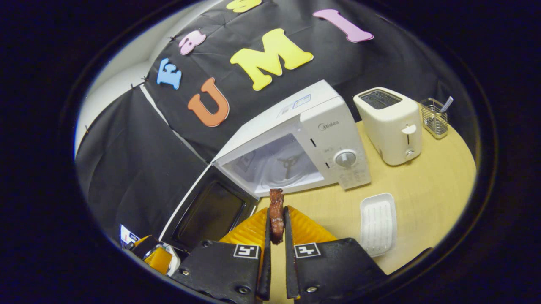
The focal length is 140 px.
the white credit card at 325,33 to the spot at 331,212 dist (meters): white credit card not found
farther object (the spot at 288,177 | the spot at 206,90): spot at 206,90
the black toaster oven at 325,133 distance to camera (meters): not in the image
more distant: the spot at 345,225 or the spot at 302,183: spot at 302,183
